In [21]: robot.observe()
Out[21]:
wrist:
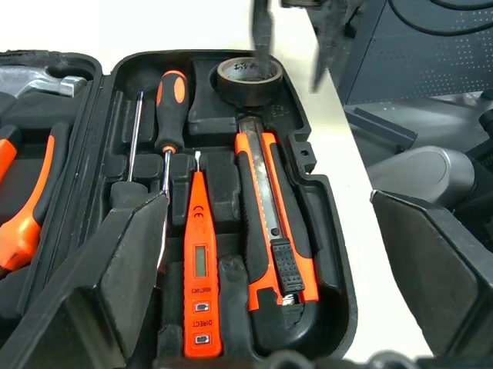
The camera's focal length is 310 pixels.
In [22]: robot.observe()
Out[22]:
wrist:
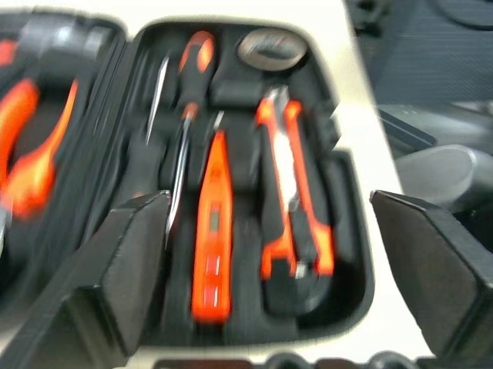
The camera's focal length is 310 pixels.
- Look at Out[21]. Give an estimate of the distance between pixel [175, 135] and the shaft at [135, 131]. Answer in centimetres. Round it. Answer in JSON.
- {"answer_cm": 3}
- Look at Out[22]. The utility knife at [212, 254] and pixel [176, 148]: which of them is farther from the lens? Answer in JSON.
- {"answer": "pixel [176, 148]"}
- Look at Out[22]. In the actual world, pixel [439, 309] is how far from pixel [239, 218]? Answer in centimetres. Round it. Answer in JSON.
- {"answer_cm": 10}
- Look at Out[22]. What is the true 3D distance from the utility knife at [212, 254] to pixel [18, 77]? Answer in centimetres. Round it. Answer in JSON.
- {"answer_cm": 18}
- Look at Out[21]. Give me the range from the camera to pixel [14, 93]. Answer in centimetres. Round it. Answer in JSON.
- {"answer_cm": 22}
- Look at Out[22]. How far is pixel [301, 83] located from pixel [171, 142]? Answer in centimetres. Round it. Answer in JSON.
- {"answer_cm": 11}
